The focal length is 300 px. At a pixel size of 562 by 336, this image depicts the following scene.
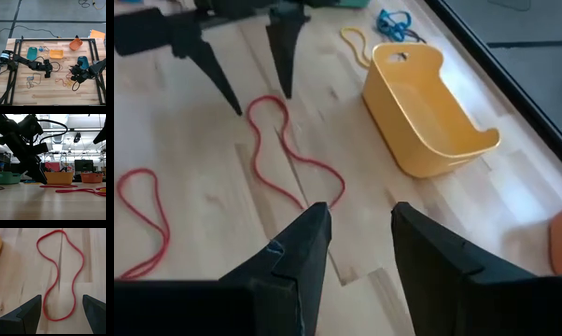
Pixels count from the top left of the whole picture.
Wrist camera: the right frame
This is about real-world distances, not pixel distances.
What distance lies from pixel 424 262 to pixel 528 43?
3120 millimetres

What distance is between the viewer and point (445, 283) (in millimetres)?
68

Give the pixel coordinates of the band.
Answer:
[291, 153]

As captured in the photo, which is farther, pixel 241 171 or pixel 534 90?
pixel 534 90

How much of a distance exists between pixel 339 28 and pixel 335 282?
34.6 centimetres

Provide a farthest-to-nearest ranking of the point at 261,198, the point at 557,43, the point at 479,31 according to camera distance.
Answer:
the point at 557,43
the point at 479,31
the point at 261,198

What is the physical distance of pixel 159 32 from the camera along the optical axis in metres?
0.220

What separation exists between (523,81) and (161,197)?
253.7 cm

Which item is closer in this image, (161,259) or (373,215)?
(161,259)

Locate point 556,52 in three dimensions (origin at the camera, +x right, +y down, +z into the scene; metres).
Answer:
(1.867, -0.982, 2.565)

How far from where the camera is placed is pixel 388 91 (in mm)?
304

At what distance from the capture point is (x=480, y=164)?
367mm

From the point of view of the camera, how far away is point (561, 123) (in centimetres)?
205.0

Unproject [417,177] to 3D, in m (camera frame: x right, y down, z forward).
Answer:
(0.086, 0.010, 0.329)

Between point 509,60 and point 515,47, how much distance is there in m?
0.273

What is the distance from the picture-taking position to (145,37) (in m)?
0.217

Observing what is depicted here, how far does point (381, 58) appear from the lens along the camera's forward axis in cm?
34.8

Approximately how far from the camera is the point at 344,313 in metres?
0.237
